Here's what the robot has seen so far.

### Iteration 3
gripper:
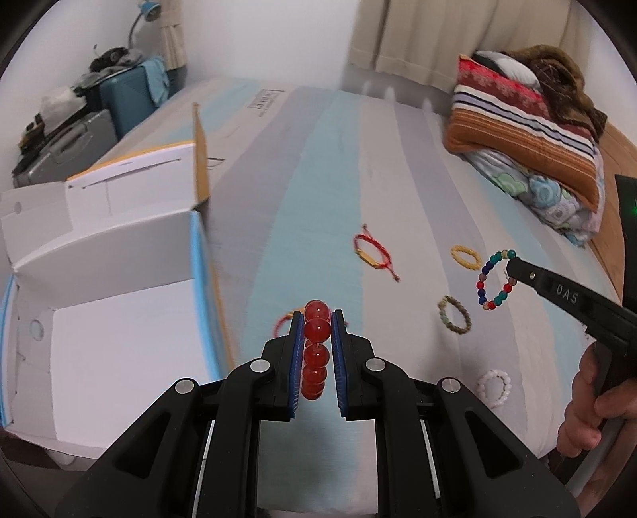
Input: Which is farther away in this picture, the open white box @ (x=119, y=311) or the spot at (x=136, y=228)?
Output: The open white box @ (x=119, y=311).
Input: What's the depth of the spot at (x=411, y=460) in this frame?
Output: 1.5 in.
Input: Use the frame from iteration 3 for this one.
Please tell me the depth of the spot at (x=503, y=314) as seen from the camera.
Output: 13.5 in.
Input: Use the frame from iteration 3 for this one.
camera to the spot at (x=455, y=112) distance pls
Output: 25.8 in.

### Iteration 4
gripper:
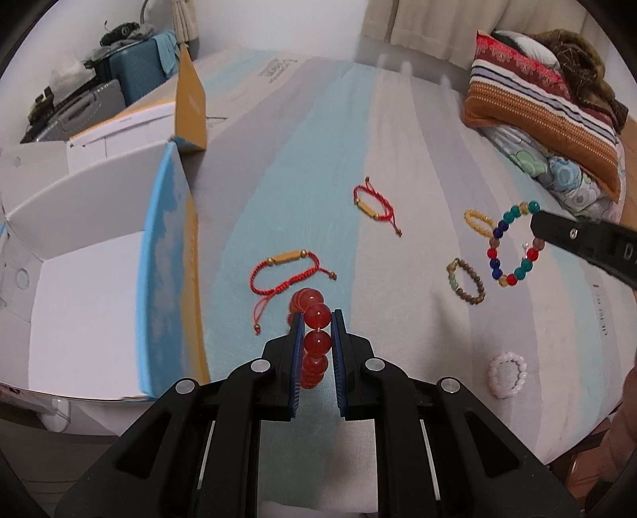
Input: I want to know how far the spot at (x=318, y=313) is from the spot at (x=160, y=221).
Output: 5.3 in.
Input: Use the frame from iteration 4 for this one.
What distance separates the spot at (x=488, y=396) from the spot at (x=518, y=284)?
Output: 7.6 in.

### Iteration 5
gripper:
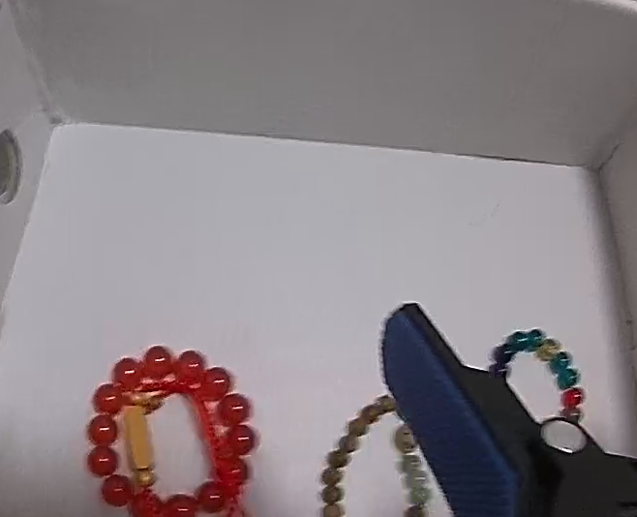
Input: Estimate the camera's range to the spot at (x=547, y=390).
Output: 10.9 in.
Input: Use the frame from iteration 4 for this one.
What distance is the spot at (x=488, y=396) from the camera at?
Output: 7.8 in.
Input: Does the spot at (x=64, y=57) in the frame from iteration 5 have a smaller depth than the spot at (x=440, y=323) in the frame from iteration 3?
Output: Yes.
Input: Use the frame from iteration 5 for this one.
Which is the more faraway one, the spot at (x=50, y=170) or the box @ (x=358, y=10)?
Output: The spot at (x=50, y=170).
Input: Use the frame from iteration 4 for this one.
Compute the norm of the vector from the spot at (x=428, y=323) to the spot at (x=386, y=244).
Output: 4.3 in.
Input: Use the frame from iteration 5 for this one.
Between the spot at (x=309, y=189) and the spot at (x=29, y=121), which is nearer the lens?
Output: The spot at (x=29, y=121).
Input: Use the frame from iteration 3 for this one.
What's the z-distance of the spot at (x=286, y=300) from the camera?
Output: 12.4 in.
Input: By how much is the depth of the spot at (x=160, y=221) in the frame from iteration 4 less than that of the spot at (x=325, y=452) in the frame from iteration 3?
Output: 2.1 in.
